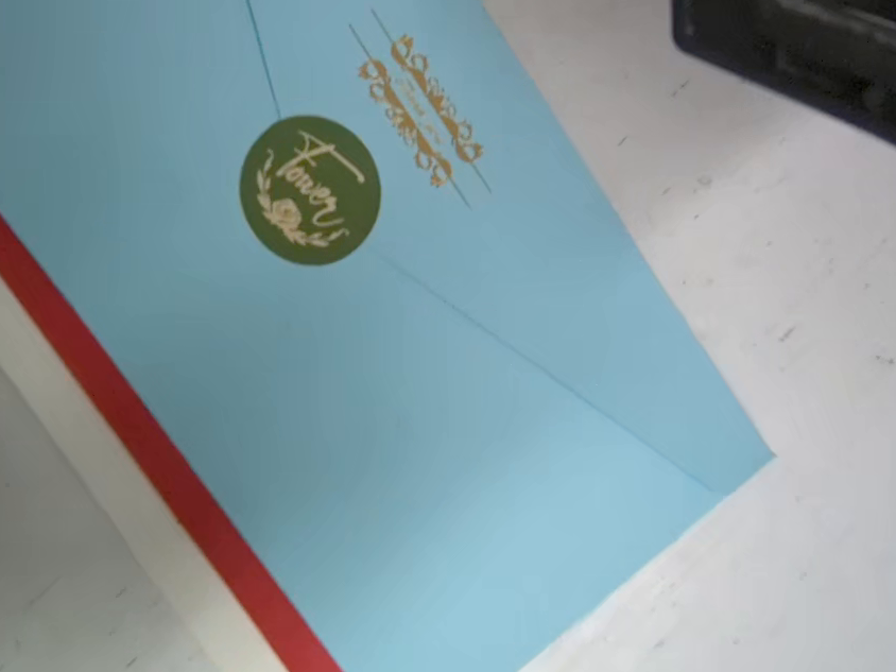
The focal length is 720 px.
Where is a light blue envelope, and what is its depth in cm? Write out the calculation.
Location: (450, 413)
Edges: (72, 306), (478, 1)
Apparent size = √((478 - 72)² + (306 - 1)²) = 508 px
True size ≈ 11.1 cm
Distance = focal length × true size / apparent size = 720 × 11.1 / 508 = 15.7 cm
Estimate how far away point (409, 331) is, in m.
0.165
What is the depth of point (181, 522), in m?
0.160
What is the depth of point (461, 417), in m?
0.167
